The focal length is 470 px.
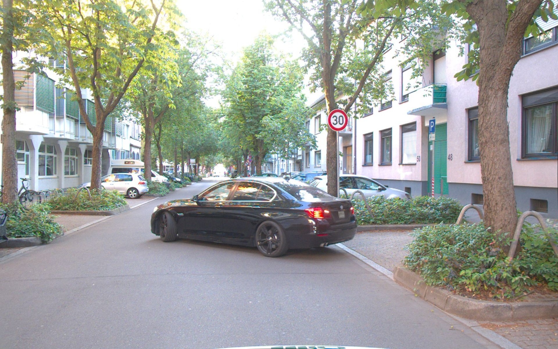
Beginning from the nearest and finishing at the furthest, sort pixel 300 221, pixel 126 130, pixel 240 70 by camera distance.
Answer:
1. pixel 300 221
2. pixel 240 70
3. pixel 126 130

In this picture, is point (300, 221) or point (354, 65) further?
point (354, 65)

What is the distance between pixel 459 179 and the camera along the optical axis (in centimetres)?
1828

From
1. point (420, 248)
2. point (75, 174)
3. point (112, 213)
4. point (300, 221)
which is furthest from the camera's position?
point (75, 174)

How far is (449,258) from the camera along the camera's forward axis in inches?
221

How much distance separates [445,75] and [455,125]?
3.20 m

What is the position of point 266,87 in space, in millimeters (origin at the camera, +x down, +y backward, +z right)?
(-6685, -39250, -1451)

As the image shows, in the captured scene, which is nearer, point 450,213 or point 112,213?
point 450,213

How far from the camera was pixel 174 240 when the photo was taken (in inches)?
415

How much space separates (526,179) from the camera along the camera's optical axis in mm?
14249

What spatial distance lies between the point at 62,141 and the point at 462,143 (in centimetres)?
2541

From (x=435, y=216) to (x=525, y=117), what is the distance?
14.8 ft

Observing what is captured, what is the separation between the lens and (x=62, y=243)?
34.8 ft

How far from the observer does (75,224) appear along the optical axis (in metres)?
14.3

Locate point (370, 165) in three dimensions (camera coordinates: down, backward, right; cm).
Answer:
(-35, -2913, 541)

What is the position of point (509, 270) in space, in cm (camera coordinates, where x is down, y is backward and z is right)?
(105, -523, 252)

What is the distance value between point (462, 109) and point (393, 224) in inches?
302

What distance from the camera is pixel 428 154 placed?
21.7 metres

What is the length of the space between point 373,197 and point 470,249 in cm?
847

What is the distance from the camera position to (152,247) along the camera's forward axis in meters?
9.72

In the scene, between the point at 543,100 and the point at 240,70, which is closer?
the point at 543,100

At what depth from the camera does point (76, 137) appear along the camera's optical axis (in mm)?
30989

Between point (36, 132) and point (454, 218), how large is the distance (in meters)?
20.9
